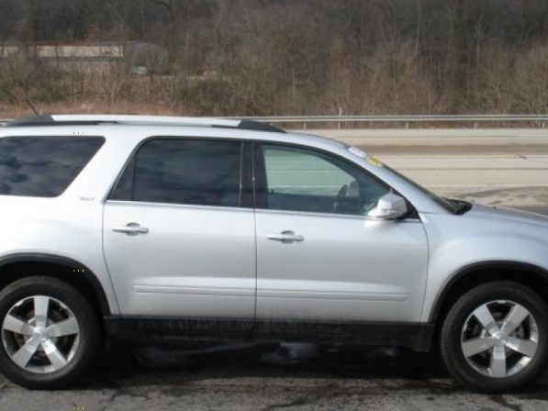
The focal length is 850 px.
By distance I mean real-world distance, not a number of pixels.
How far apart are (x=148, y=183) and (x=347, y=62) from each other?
4994cm

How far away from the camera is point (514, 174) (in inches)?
865

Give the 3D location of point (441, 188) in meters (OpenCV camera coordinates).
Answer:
(3.73, -0.38, 19.12)

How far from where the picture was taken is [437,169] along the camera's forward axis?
75.4 feet

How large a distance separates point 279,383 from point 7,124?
269cm

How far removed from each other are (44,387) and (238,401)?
4.31ft

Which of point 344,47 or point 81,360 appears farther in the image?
point 344,47

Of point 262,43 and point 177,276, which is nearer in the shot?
point 177,276

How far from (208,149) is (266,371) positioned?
1697 mm

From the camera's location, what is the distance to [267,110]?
50.1 meters

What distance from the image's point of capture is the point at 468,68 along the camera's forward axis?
5635 cm

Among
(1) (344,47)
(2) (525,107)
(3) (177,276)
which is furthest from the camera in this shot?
(1) (344,47)

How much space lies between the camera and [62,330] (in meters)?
5.67

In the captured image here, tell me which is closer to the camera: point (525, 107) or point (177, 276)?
point (177, 276)

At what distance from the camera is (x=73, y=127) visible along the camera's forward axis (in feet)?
19.6

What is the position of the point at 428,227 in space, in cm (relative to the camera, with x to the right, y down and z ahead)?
(103, 15, 570)

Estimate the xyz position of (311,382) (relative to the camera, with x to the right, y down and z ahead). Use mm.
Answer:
(265, 1244, 5989)

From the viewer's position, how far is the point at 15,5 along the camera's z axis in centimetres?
5381

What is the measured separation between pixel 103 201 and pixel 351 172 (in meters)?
1.69

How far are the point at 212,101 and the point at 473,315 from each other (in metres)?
45.4

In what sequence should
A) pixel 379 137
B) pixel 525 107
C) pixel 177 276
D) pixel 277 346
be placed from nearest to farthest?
pixel 177 276 < pixel 277 346 < pixel 379 137 < pixel 525 107

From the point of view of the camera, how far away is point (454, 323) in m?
5.68

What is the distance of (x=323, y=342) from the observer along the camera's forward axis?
19.1ft
